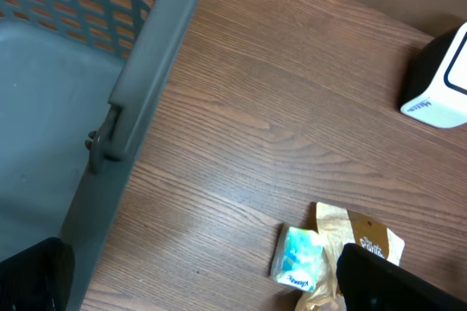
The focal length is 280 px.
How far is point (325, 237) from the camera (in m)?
0.363
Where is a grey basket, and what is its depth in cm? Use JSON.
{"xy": [31, 60], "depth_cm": 34.8}
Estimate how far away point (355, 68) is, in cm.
43.5
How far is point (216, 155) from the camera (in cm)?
39.0
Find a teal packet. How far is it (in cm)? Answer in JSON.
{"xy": [297, 260], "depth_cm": 35.0}
